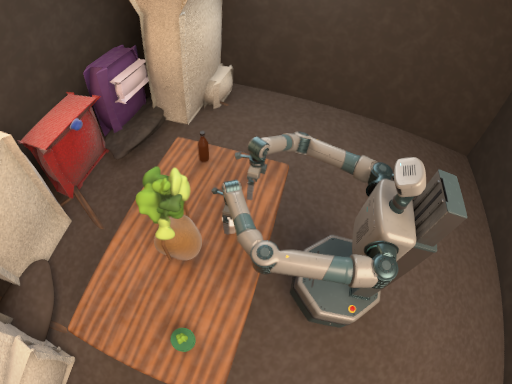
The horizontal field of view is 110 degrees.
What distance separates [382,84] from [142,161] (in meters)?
2.66

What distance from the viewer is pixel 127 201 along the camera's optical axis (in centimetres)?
198.4

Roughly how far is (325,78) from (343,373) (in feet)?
9.35

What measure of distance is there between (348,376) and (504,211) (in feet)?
7.69

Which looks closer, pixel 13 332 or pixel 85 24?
pixel 13 332

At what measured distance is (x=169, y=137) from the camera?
2.47 meters

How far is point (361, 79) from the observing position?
2648 mm

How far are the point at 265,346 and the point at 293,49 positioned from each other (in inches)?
110.17

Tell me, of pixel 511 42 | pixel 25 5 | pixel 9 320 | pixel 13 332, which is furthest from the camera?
pixel 511 42

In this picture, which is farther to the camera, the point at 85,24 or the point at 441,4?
the point at 85,24

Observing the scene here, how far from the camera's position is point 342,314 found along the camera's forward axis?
1.35 m

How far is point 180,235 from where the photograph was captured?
3.640 ft

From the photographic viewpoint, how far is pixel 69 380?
110.4 cm

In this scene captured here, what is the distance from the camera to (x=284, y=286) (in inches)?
66.91

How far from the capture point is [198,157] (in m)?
1.65

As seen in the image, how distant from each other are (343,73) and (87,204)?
9.439 feet

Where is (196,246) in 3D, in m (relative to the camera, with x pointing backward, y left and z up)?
(-1.154, 0.267, -0.244)

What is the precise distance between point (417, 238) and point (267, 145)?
70.7 centimetres

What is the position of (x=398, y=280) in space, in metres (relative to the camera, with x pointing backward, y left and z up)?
(-1.764, -1.096, -0.681)

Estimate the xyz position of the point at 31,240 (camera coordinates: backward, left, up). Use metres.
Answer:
(-1.394, 1.597, -0.345)

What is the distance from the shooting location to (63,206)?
1878mm

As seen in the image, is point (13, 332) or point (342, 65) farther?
point (342, 65)

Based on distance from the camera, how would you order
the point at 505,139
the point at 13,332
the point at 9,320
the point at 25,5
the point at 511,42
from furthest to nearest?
1. the point at 505,139
2. the point at 511,42
3. the point at 25,5
4. the point at 9,320
5. the point at 13,332
